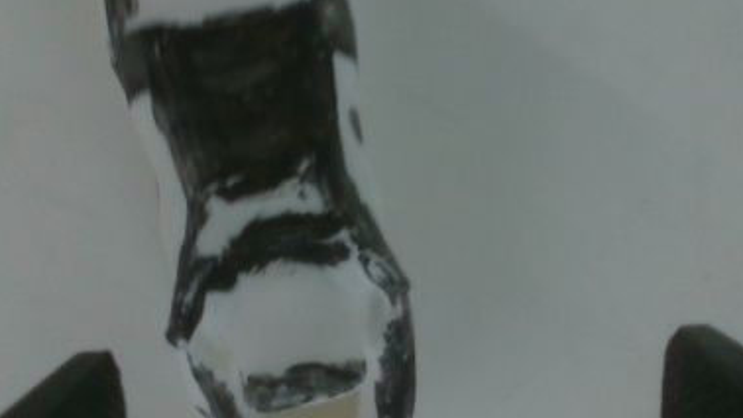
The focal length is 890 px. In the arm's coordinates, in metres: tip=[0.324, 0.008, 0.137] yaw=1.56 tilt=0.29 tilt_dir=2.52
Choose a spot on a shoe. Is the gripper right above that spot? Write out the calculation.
Shoe: at (289, 334)
Going straight down, the gripper lands at: (363, 304)
Gap right in the image ~ -0.014 m
Gap up in the image ~ -0.004 m
Image right, in the arm's axes = (cos(yaw), sin(yaw)) = (cos(1.56), sin(1.56)) = (0.011, 1.000)
Image up, in the arm's axes = (-sin(yaw), cos(yaw)) = (-1.000, 0.011)
Move = gap right * image right + gap up * image up = -0.014 * (0.011, 1.000) + (-0.004) * (-1.000, 0.011) = (0.004, -0.014) m
New position = tip + move = (0.324, 0.008) + (0.004, -0.014) = (0.328, -0.006) m
Length of the move = sqrt(0.004**2 + (-0.014)**2) = 0.015 m
Lined up (within 0.02 m)? 0.015 < 0.02, so yes
